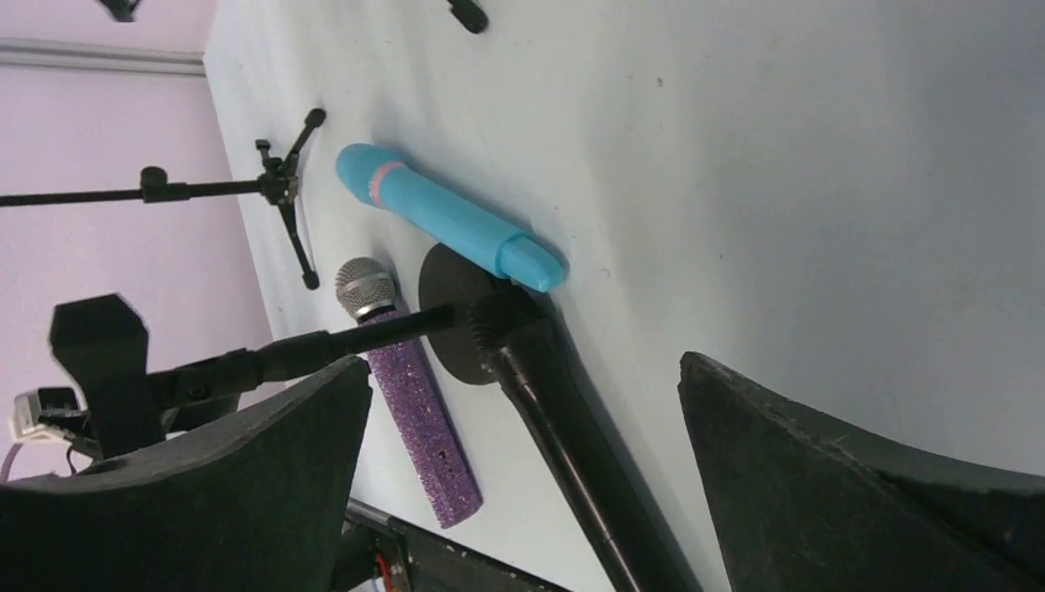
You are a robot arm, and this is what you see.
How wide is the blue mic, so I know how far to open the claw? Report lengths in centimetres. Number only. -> 3.2
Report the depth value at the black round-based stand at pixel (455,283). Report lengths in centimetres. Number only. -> 37.0
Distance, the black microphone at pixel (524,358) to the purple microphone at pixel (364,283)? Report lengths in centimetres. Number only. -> 21.3
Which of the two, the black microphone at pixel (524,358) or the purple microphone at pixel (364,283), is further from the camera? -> purple microphone
